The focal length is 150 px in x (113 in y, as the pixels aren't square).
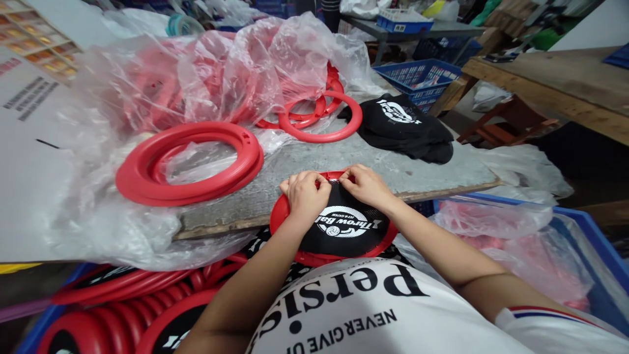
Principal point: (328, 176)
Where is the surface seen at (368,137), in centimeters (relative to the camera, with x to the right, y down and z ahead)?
(12.7, -16.6, 49.3)

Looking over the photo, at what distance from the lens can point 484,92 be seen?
1.713 m

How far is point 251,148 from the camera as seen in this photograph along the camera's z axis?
38.6 cm

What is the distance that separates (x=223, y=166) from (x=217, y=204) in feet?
0.443

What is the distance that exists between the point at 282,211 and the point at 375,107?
0.501 m

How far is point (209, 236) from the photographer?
397 mm

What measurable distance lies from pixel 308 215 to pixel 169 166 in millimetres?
437

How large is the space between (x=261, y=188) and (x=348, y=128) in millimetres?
369

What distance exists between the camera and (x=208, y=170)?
0.424 m

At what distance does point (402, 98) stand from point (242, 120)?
535 millimetres

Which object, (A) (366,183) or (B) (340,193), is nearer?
(A) (366,183)

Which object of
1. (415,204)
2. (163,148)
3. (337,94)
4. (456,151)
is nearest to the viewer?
(163,148)

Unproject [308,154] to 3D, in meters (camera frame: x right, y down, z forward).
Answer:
(-0.063, -0.093, 0.480)

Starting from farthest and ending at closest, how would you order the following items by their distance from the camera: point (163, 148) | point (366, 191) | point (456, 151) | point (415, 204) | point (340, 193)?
point (415, 204) → point (456, 151) → point (163, 148) → point (340, 193) → point (366, 191)

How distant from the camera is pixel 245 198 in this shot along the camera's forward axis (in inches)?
15.26

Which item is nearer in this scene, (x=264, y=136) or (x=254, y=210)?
(x=254, y=210)

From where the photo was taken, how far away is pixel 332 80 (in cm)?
60.7

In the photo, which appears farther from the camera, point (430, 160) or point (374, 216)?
point (430, 160)

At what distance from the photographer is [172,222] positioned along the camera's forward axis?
0.318 metres

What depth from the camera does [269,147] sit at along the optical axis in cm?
48.8

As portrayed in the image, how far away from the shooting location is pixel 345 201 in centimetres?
34.3

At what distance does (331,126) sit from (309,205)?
42.9 cm

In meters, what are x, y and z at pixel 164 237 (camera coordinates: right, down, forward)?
(-0.328, 0.160, 0.310)
